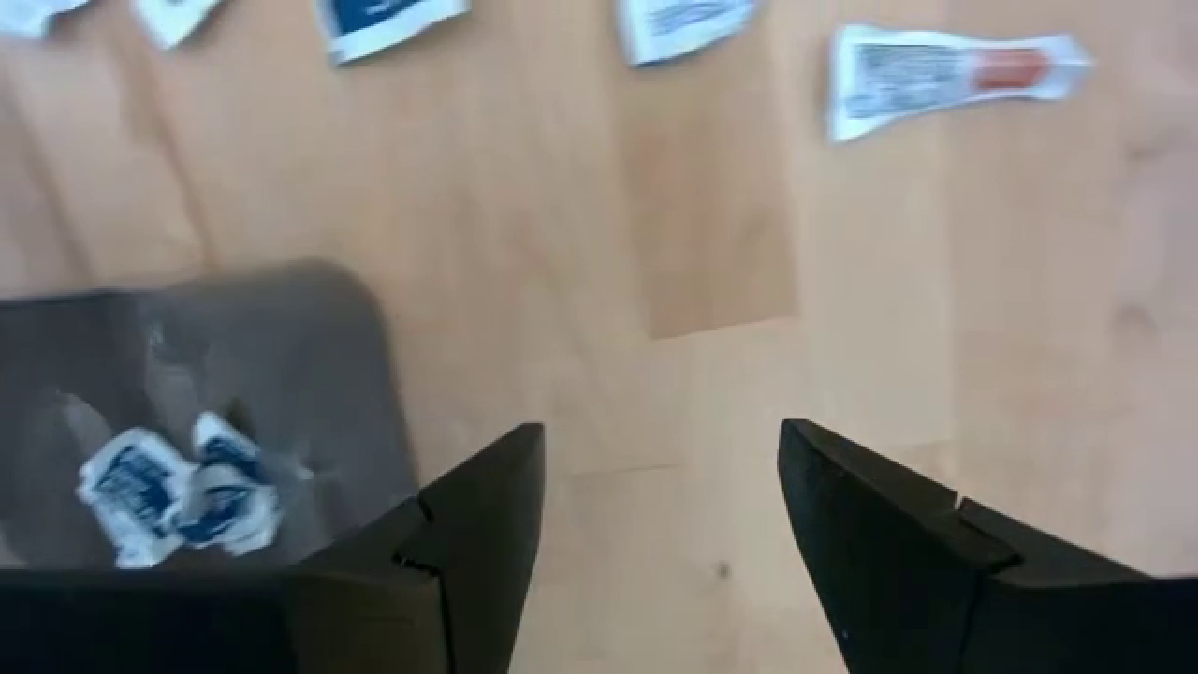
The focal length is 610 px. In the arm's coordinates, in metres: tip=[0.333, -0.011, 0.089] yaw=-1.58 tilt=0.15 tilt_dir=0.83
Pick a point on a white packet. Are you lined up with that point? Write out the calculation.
White packet: pixel (908, 73)
Spot straight below the gripper: (664, 329)
Offset right in the image ≈ 0.065 m
Offset up in the image ≈ 0.075 m
Image right, in the arm's axes = (cos(yaw), sin(yaw)) = (cos(-1.58), sin(-1.58)) = (-0.009, -1.000)
Image up, in the arm's axes = (-sin(yaw), cos(yaw)) = (1.000, -0.009)
Move = offset right × image right + offset up × image up = 0.065 × (-0.009, -1.000) + 0.075 × (1.000, -0.009) = (0.074, -0.066) m
Goal = tip + move = (0.333, -0.011) + (0.074, -0.066) = (0.407, -0.077) m
Length of the move = √(0.074² + (-0.066)²) = 0.099 m
Lined up (within 0.02 m)? 0.099 ≥ 0.02, so no
